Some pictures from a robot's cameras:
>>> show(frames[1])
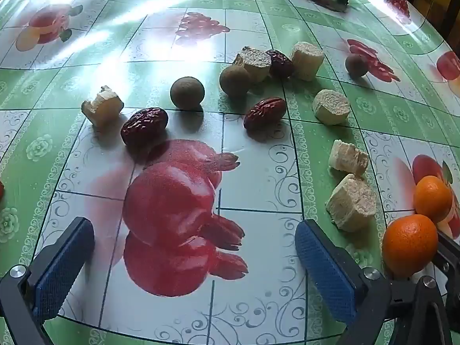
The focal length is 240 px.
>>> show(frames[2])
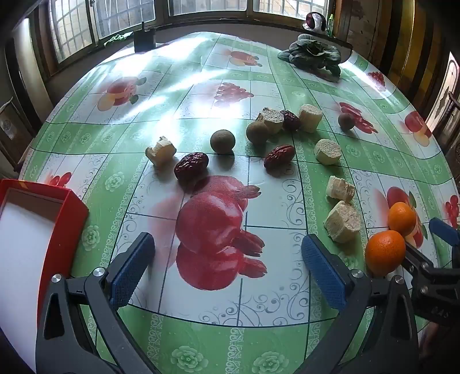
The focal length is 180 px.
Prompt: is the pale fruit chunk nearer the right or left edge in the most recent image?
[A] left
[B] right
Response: [B] right

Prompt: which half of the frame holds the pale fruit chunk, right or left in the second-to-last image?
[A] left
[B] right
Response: [B] right

